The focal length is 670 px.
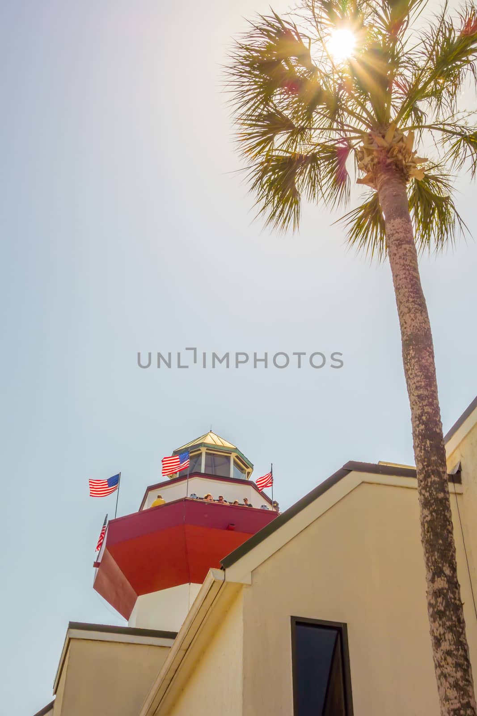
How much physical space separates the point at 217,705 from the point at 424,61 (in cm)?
855

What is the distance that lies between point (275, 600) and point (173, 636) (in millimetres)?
5769

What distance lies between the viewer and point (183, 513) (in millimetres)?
15852

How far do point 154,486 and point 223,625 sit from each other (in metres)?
10.9

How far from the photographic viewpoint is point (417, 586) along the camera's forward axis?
27.9ft

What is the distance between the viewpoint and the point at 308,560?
8305mm

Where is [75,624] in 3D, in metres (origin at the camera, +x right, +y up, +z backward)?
(-3.09, -5.05, -12.68)

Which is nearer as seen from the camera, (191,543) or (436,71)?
(436,71)

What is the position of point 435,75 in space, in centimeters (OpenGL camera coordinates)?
(252, 361, -857)

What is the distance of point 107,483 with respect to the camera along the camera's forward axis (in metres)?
18.9

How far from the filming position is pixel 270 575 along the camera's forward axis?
8023 millimetres

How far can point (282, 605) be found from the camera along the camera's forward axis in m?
7.89

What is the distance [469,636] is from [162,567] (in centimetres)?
924

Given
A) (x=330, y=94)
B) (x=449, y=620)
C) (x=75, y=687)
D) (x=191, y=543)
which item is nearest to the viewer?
(x=449, y=620)

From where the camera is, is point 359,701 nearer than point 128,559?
Yes

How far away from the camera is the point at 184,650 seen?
30.1 ft

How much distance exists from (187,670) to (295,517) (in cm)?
315

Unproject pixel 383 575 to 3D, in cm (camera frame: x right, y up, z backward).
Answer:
(185, -276, -851)

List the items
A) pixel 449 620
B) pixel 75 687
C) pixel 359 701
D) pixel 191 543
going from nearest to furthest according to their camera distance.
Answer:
pixel 449 620 < pixel 359 701 < pixel 75 687 < pixel 191 543

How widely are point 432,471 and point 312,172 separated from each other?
17.8 feet

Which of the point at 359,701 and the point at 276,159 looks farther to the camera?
the point at 276,159

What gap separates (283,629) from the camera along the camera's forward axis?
7.73 m

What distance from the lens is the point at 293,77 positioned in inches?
355
